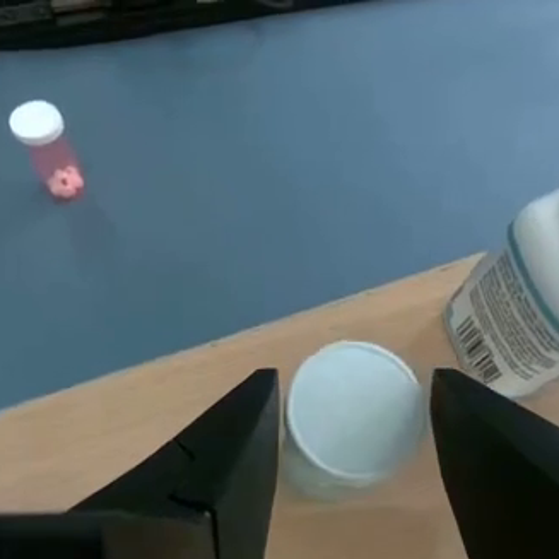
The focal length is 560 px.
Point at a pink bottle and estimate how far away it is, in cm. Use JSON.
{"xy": [36, 122], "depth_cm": 30.1}
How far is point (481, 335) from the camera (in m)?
0.156
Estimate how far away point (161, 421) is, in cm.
15.7
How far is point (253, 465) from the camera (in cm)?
7.6
